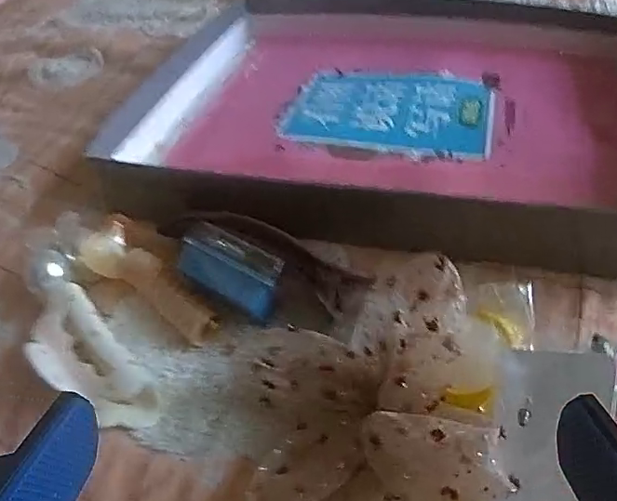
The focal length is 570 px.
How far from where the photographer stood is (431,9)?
0.391m

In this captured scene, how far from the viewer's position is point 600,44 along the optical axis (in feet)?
1.173

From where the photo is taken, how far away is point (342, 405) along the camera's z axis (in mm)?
195

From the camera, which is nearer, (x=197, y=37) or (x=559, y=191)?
(x=559, y=191)

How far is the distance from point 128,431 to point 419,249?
0.150m

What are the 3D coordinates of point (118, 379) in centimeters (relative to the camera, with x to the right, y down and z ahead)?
(-7.9, 5.3, 22.3)

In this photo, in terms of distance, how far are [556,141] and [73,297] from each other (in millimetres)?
267

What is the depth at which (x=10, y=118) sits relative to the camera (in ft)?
1.337

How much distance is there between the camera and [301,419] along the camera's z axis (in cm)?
19.8

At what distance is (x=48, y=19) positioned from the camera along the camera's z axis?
56.8 centimetres

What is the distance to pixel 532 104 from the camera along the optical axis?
329 millimetres

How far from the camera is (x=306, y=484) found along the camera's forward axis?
0.180 m

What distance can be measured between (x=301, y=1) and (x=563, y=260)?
296 millimetres

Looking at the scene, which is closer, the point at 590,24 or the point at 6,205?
the point at 6,205

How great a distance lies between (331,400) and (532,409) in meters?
0.069

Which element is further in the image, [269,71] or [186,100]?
[269,71]

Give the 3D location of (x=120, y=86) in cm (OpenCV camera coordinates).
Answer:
(-14.6, -12.6, 41.2)

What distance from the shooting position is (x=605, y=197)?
0.870 ft

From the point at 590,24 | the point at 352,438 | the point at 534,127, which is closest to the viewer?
the point at 352,438

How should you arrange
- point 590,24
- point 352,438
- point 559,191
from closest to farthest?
point 352,438
point 559,191
point 590,24

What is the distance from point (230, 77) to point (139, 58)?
0.322 ft

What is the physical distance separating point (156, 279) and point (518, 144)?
0.206 metres

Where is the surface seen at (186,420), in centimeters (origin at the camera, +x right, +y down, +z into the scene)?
(-5.0, 6.9, 22.1)
